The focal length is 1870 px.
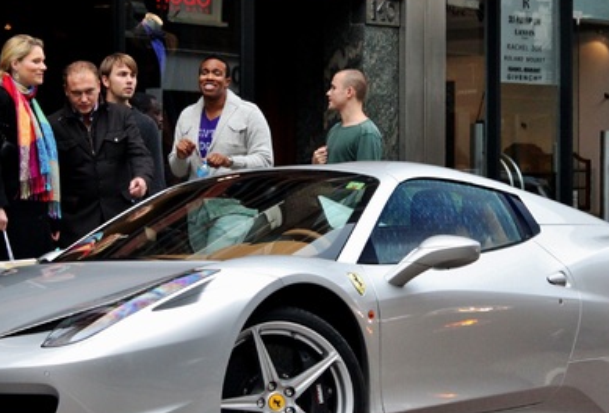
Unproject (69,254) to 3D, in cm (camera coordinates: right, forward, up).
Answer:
(-104, 832, -21)

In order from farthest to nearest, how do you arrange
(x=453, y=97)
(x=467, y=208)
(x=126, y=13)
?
(x=453, y=97) → (x=126, y=13) → (x=467, y=208)

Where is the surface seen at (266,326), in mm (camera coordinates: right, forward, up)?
(-141, 7050, -451)

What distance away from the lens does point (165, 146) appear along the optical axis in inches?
549

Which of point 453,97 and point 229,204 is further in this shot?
point 453,97

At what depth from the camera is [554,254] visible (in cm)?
859

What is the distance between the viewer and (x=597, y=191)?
59.4 ft

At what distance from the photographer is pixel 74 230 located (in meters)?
10.5

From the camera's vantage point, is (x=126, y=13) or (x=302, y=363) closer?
(x=302, y=363)

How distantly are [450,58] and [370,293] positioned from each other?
8898mm

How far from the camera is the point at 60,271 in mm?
7662

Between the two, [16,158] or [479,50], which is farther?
[479,50]

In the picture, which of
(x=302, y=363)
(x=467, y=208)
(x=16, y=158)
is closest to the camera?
(x=302, y=363)

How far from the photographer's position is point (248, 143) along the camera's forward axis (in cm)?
1166

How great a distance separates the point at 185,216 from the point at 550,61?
9701 millimetres

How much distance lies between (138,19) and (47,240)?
396 centimetres

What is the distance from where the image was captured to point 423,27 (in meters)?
15.7

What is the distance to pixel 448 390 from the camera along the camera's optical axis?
781cm

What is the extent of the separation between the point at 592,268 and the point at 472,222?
0.64 meters

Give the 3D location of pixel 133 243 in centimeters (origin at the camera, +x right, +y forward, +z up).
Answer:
(-74, 812, -16)

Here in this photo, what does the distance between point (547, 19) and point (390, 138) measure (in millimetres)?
2716

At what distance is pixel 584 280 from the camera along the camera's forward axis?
860cm

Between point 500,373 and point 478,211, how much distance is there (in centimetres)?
85
